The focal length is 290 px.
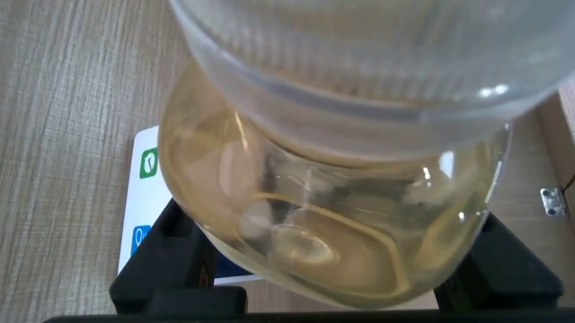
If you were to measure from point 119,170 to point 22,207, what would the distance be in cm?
4.7

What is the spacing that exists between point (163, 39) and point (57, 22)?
0.224ft

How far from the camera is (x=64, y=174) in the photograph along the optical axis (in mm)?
150

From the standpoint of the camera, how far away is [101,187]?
0.163 meters

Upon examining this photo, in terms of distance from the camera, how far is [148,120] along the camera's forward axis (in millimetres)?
194

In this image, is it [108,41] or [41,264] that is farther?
[108,41]

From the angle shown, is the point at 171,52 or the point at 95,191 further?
the point at 171,52

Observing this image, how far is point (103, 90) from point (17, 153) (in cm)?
5.7

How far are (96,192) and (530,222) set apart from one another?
427 mm

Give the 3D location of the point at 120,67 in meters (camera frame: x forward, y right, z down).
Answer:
(0.187, -0.106, -0.060)

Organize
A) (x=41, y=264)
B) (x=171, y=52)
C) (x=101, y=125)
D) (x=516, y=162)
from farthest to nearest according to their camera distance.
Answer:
(x=516, y=162), (x=171, y=52), (x=101, y=125), (x=41, y=264)

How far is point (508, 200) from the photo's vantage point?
1.140 ft

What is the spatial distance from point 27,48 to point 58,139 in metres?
0.049

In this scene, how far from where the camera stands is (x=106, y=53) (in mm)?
181

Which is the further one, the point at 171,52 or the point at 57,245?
the point at 171,52

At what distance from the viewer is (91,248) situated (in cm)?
15.3

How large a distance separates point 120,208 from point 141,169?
26mm

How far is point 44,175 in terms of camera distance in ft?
0.470

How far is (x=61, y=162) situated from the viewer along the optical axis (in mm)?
150

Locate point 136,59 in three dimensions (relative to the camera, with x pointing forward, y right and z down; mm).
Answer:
(196, -101, -69)

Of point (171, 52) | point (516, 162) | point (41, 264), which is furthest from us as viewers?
point (516, 162)

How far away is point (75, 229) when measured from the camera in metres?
0.149

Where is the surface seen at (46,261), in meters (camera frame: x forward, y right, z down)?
(0.137, -0.113, 0.047)
